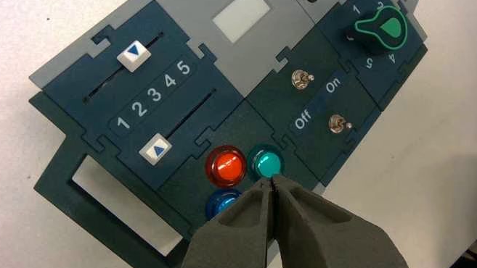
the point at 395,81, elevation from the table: 8.6 centimeters
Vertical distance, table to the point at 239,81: 8.7 centimeters
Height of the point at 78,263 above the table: 0.0 centimeters
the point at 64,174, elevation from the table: 8.8 centimeters
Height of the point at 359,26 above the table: 10.3 centimeters
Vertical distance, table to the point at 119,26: 8.7 centimeters
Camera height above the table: 31.8 centimeters
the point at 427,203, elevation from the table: 0.0 centimeters
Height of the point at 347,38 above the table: 8.7 centimeters
